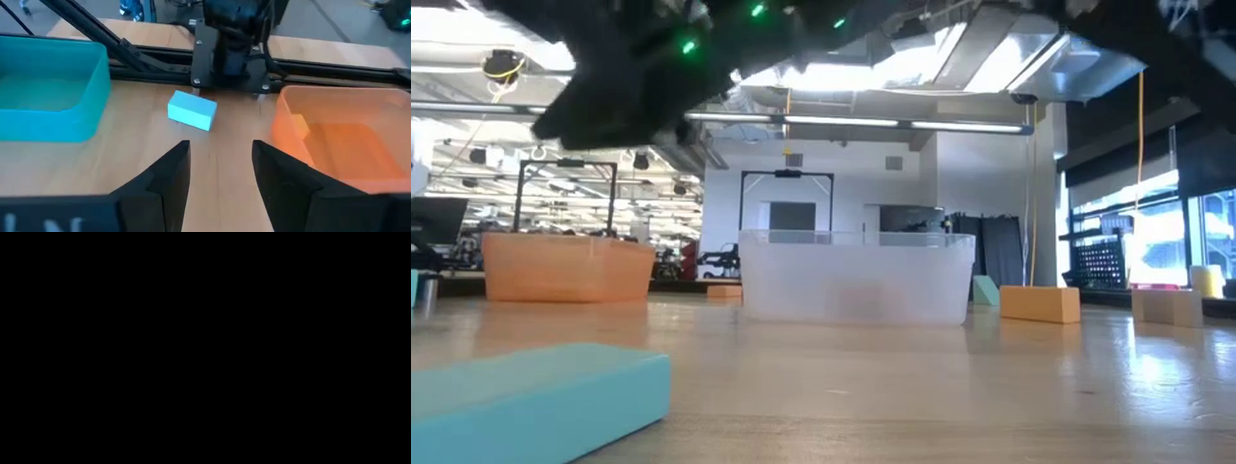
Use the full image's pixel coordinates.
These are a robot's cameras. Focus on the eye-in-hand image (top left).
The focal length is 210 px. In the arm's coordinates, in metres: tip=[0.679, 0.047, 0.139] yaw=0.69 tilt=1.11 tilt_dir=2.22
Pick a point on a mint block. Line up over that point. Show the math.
Mint block: at (191, 109)
Going straight down, the gripper lands at: (207, 226)
Gap right in the image ≈ -0.024 m
Gap up in the image ≈ 0.136 m
Image right, in the arm's axes = (cos(yaw), sin(yaw)) = (cos(0.69), sin(0.69)) = (0.771, 0.637)
Image up, in the arm's axes = (-sin(yaw), cos(yaw)) = (-0.637, 0.771)
Move = gap right * image right + gap up * image up = -0.024 * (0.771, 0.637) + 0.136 * (-0.637, 0.771) = (-0.105, 0.090) m
Goal = tip + move = (0.679, 0.047) + (-0.105, 0.090) = (0.574, 0.137) m
Length of the move = sqrt((-0.105)^2 + 0.090^2) = 0.138 m
Already lined up (within 0.02 m)? 0.138 >= 0.02, so no
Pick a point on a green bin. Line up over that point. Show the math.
Green bin: at (52, 91)
Going straight down, the gripper lands at: (207, 226)
Gap right in the image ≈ -0.237 m
Gap up in the image ≈ 0.178 m
Image right, in the arm's axes = (cos(yaw), sin(yaw)) = (cos(0.69), sin(0.69)) = (0.771, 0.637)
Image up, in the arm's axes = (-sin(yaw), cos(yaw)) = (-0.637, 0.771)
Move = gap right * image right + gap up * image up = -0.237 * (0.771, 0.637) + 0.178 * (-0.637, 0.771) = (-0.296, -0.014) m
Goal = tip + move = (0.679, 0.047) + (-0.296, -0.014) = (0.383, 0.033) m
Length of the move = sqrt((-0.296)^2 + (-0.014)^2) = 0.296 m
Already lined up (within 0.02 m)? 0.296 >= 0.02, so no
